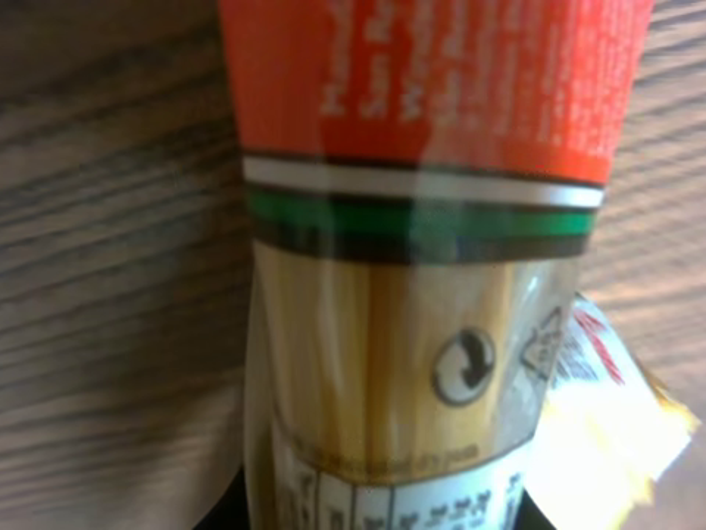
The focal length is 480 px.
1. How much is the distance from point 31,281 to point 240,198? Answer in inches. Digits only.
2.1
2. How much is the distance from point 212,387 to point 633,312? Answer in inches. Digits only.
5.5
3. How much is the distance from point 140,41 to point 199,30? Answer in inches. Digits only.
0.5
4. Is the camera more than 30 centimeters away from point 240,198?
no
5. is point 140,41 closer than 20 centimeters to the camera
yes
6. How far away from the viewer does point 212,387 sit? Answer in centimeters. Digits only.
14.2
